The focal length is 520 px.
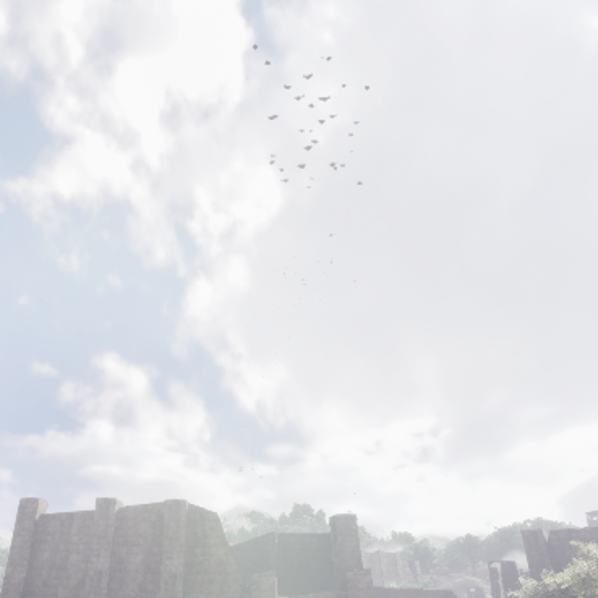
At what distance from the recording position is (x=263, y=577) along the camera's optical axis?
85.5 feet

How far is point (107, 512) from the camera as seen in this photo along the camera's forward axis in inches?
1099

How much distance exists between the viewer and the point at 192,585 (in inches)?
1024

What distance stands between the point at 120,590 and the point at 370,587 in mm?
13468

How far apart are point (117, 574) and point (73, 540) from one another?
347 centimetres

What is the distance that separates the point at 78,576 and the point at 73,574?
322 millimetres

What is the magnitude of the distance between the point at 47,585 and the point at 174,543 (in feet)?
25.1

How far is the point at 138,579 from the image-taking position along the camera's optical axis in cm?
2612

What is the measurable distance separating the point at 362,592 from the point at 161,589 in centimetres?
1062

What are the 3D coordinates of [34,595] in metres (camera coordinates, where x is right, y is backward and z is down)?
(-14.92, -25.47, 17.13)

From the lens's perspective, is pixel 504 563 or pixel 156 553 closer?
pixel 156 553

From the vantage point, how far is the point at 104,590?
25.4 meters

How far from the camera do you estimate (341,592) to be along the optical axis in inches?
1024

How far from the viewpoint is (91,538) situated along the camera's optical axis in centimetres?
2702

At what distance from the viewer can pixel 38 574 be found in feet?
85.8

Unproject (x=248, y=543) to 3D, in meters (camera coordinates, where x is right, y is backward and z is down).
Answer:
(-3.84, -35.90, 18.56)

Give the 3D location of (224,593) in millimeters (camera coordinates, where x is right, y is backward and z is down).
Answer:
(-4092, -25825, 16309)

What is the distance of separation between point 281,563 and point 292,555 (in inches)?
41.4

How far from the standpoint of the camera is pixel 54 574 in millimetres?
26160
